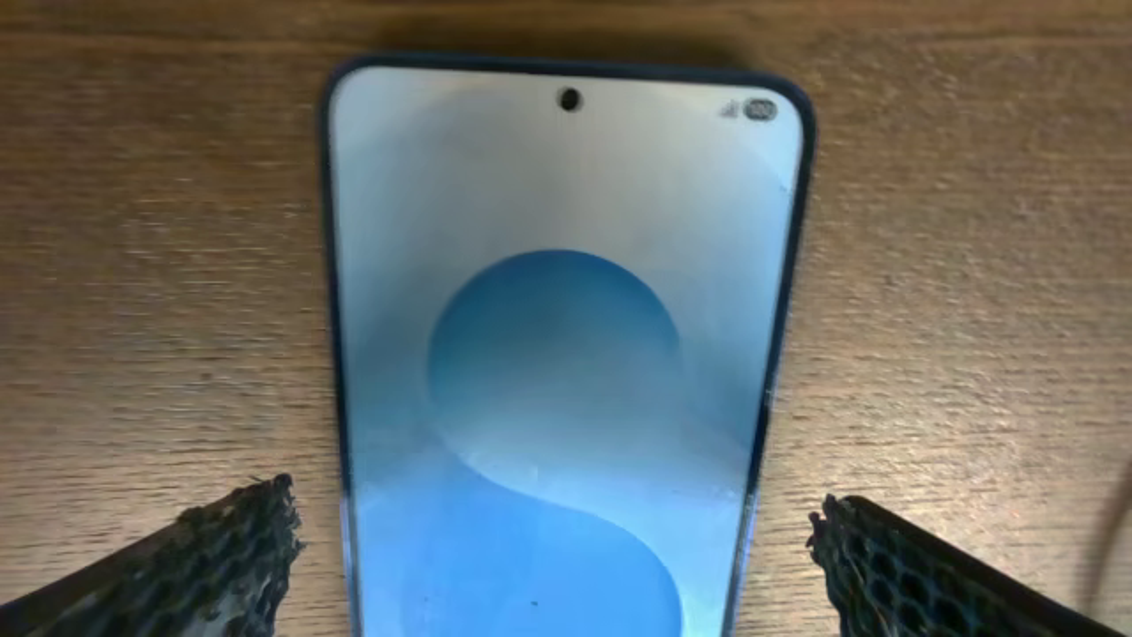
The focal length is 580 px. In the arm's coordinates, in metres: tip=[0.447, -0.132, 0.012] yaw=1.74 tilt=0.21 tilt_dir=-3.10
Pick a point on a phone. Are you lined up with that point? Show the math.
Phone: pixel (563, 197)
Where the gripper would land: (560, 485)
Error right in the picture ~ 0.000 m
Error up in the picture ~ 0.052 m
Picture right, in the arm's axes = (cos(yaw), sin(yaw)) = (cos(1.74), sin(1.74)) = (-0.168, 0.986)
Picture up, in the arm's axes = (-sin(yaw), cos(yaw)) = (-0.986, -0.168)
Move = error right * picture right + error up * picture up = 0.000 * (-0.168, 0.986) + 0.052 * (-0.986, -0.168) = (-0.051, -0.009) m
Target = tip + move = (0.447, -0.132) + (-0.051, -0.009) = (0.396, -0.141) m
Length of the move = sqrt((-0.051)**2 + (-0.009)**2) = 0.052 m
Lined up (within 0.02 m)? 0.052 >= 0.02, so no
